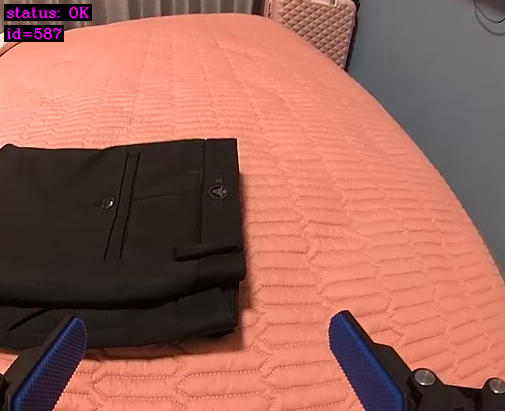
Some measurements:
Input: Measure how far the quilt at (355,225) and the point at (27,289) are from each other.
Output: ~13.0 inches
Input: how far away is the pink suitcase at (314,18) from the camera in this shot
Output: ~49.5 inches
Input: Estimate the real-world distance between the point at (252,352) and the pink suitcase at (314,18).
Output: ~58.6 inches
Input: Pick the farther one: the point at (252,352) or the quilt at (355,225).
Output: the quilt at (355,225)
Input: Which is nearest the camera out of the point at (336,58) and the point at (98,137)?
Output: the point at (98,137)
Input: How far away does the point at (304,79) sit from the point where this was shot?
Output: ~25.0 inches
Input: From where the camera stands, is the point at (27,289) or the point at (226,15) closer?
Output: the point at (27,289)
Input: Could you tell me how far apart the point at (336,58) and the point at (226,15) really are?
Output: ~25.6 inches
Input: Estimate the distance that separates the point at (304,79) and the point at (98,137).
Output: ~17.9 inches
